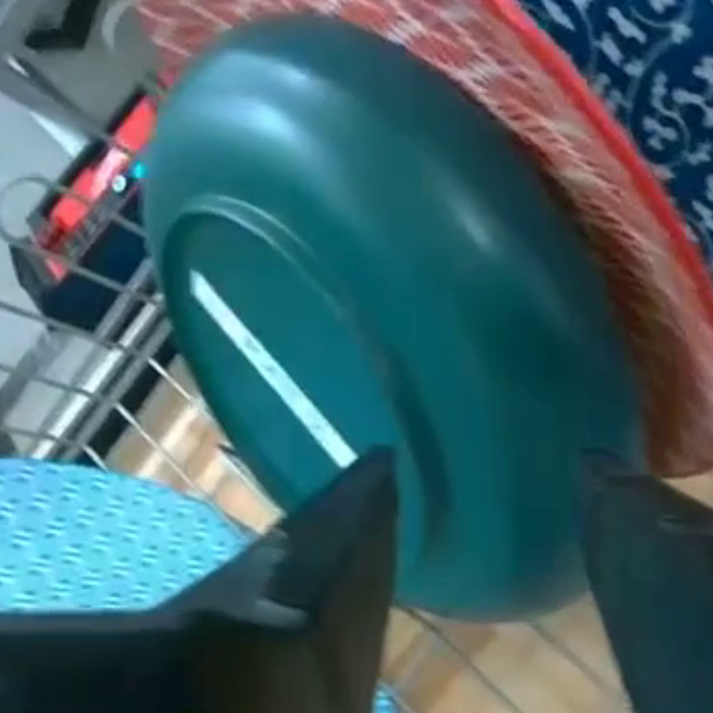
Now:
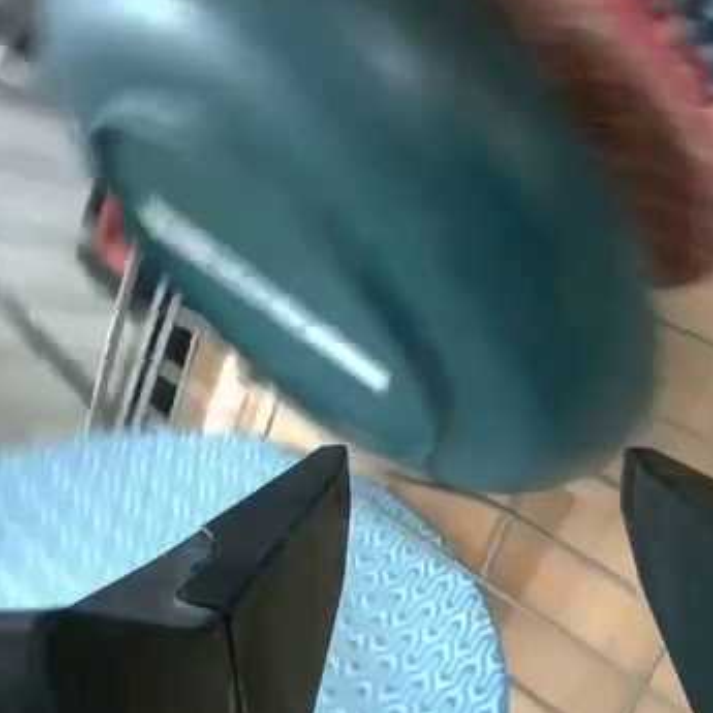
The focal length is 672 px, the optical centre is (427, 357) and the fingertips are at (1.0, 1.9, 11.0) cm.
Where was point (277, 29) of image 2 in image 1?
[386, 189]
